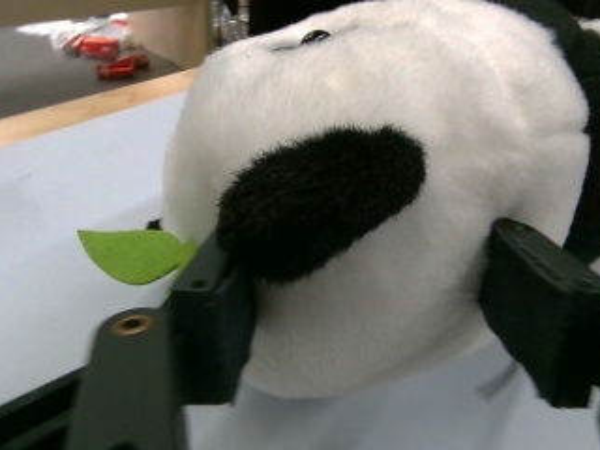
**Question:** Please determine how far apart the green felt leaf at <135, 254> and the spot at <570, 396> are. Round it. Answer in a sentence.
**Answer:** The actual distance between the green felt leaf at <135, 254> and the spot at <570, 396> is close to 13 cm.

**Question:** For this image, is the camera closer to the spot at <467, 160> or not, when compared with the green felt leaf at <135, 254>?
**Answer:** Yes

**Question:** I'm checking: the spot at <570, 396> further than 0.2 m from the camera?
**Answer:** No

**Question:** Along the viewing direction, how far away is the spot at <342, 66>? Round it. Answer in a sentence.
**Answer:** Measured from the camera, the spot at <342, 66> is 9 cm away.

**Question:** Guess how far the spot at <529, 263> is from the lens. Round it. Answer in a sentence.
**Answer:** Measured from the camera, the spot at <529, 263> is 7 cm away.

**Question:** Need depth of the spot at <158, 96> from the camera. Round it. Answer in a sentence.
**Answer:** Along the camera's viewing axis, the spot at <158, 96> is 35 cm out.

